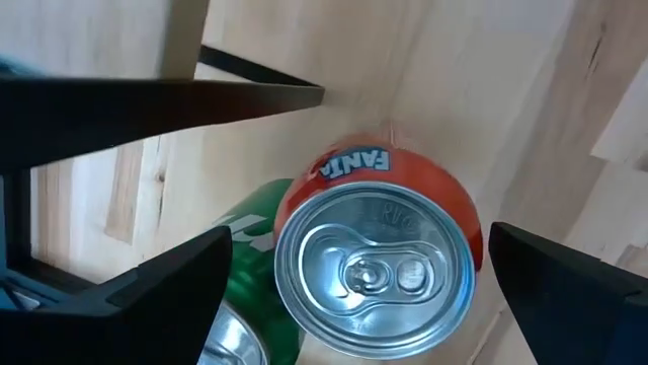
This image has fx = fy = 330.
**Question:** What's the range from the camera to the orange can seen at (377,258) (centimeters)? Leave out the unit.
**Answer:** 8.4

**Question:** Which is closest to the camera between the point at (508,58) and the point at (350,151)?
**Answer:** point at (350,151)

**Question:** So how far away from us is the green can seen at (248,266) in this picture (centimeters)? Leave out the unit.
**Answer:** 10.8

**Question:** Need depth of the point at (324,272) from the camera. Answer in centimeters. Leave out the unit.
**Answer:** 8.6

